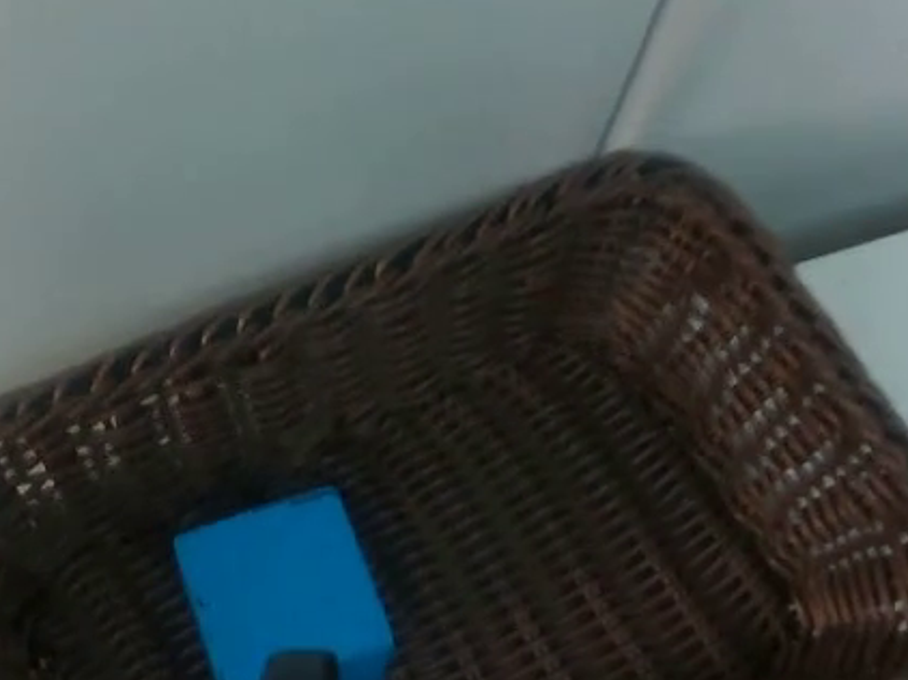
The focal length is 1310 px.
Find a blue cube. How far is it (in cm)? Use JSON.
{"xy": [274, 577], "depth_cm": 36.7}
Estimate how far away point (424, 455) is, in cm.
44.3
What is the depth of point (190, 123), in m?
0.340
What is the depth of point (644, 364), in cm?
45.5
